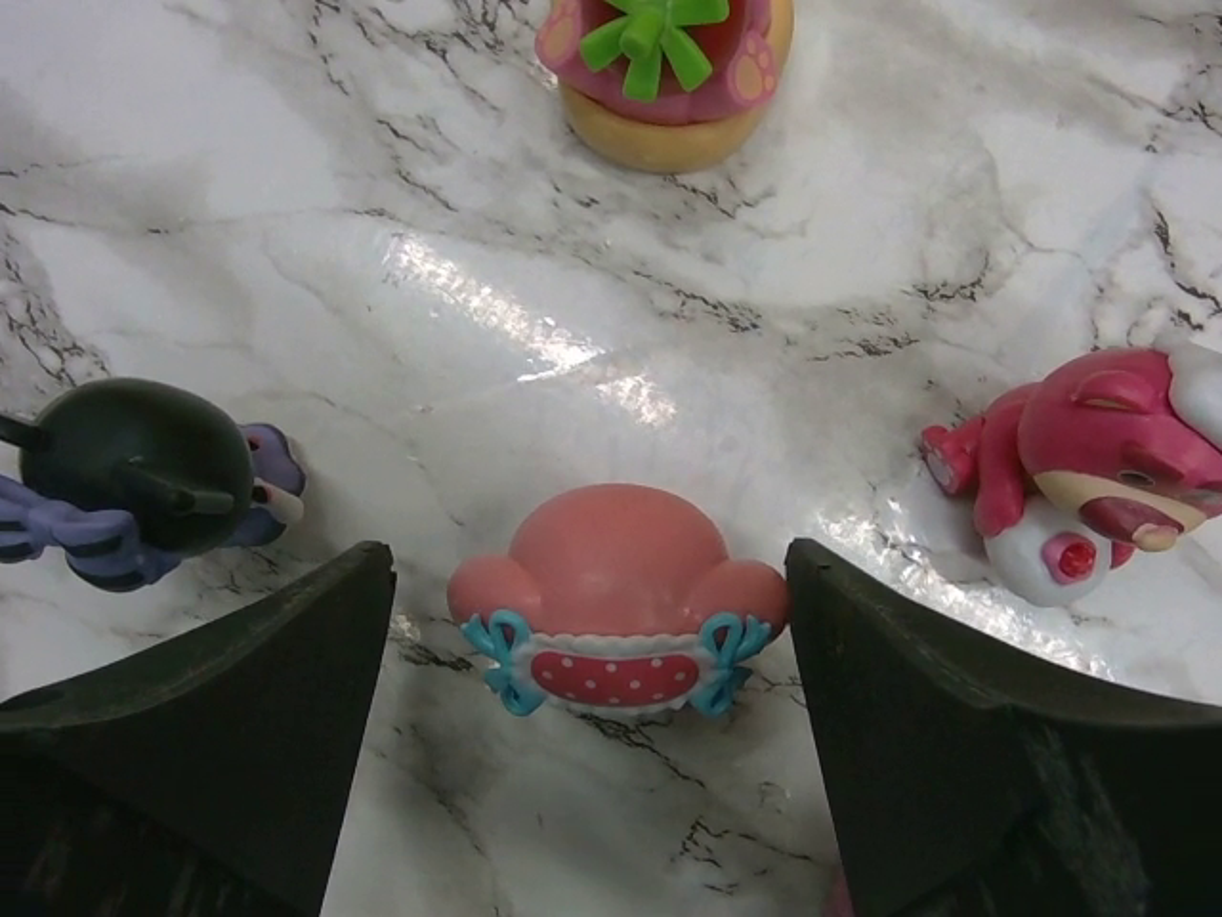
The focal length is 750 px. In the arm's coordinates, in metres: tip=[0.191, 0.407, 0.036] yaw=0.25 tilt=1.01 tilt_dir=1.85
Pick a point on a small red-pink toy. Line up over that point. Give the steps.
Small red-pink toy: pixel (617, 606)
Going straight down, the gripper lands at: (585, 561)
Offset right in the image ≈ 0.007 m
Offset up in the image ≈ -0.007 m
Image right, in the arm's axes = (cos(yaw), sin(yaw)) = (cos(0.25), sin(0.25)) = (0.969, 0.247)
Image up, in the arm's axes = (-sin(yaw), cos(yaw)) = (-0.247, 0.969)
Move = offset right × image right + offset up × image up = 0.007 × (0.969, 0.247) + (-0.007) × (-0.247, 0.969) = (0.009, -0.005) m
Goal = tip + move = (0.191, 0.407) + (0.009, -0.005) = (0.200, 0.402) m
Distance to move = √(0.009² + (-0.005)²) = 0.010 m
Lined up already (within 0.02 m)? 0.010 < 0.02, so yes
